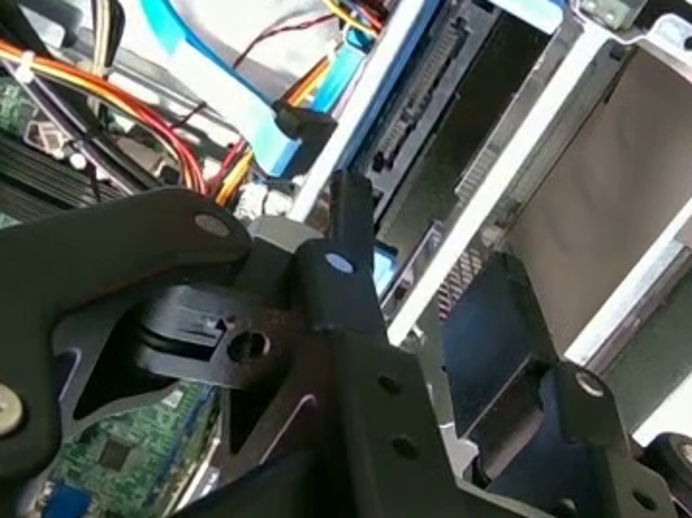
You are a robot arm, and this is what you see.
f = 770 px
camera to pixel (567, 239) longer than camera to pixel (548, 168)? (Y/N) Answer: N
checking depth order, pixel (315, 145) or pixel (683, 476) nearer the camera? Answer: pixel (683, 476)
I want to know how far pixel (79, 156) is from the camera. A rough figure will do. Answer: ~13 inches
Camera distance of pixel (586, 124)? A rough figure will do. Answer: ~13 inches
